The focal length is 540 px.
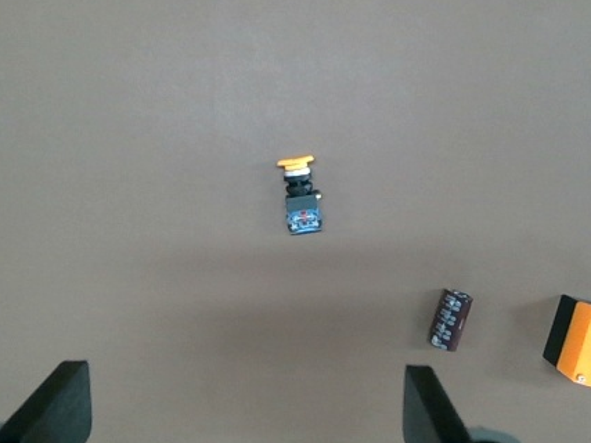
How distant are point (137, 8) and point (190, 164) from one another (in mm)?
175

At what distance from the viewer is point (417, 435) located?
0.451 ft

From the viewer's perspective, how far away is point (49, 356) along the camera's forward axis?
60.6 centimetres

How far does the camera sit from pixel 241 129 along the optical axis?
57.5 centimetres

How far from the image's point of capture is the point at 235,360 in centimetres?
60.9

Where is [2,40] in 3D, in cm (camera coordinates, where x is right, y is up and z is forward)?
(-31.7, 19.5, 55.8)

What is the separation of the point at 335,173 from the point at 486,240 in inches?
7.17

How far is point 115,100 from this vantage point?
0.57 m

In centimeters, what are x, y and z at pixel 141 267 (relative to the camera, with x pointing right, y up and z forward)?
(-17.0, -5.1, 59.4)

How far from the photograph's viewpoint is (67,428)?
13.7cm

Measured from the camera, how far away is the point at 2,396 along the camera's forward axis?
2.005 ft

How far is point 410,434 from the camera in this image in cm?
14.1

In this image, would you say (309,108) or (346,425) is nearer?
(309,108)

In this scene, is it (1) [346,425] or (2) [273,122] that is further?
(1) [346,425]

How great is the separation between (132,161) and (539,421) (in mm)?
542

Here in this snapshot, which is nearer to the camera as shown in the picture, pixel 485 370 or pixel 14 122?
pixel 14 122

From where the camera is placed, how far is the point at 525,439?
627mm

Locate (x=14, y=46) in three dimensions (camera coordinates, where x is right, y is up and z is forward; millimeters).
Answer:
(-304, 189, 559)

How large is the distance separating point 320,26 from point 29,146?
1.120ft

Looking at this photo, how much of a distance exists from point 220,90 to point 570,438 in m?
0.56
